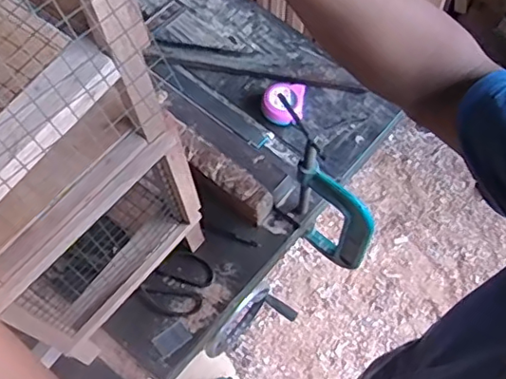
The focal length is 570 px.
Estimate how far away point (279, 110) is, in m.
0.879
